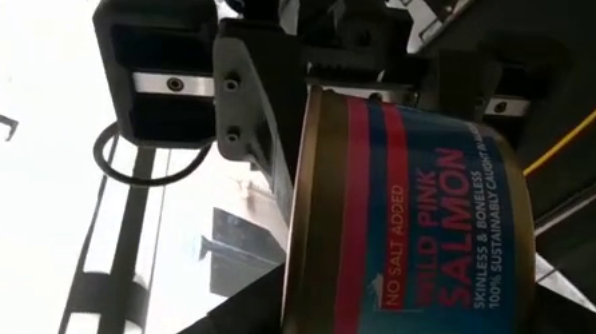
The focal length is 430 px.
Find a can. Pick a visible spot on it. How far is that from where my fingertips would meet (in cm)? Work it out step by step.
Where the fingertips would meet: pixel (397, 275), depth ≈ 11.0 cm
Can: pixel (412, 267), depth ≈ 7.5 cm
Forward = object depth - fingertip depth = 7.5 - 11.0 = -3.5 cm
Right of the fingertips ≈ -0.1 cm
Down from the fingertips ≈ -0.7 cm
Distance = √(forward² + right² + down²) = √((-3.5)² + (-0.1)² + (-0.7)²) = 3.6 cm
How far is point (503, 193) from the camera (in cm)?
8.4
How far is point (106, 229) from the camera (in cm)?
124.3
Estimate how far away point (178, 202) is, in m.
2.023
